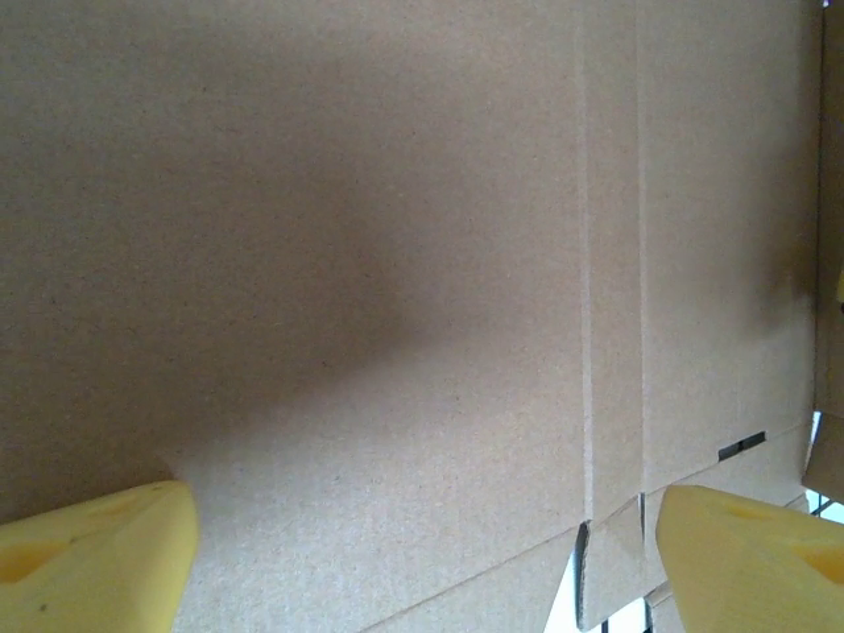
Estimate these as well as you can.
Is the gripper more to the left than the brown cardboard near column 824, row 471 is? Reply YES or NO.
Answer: YES
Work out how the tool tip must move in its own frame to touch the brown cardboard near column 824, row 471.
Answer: right 195 millimeters / down 106 millimeters / forward 125 millimeters
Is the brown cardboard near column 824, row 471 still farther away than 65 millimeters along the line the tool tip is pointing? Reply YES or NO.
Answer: YES
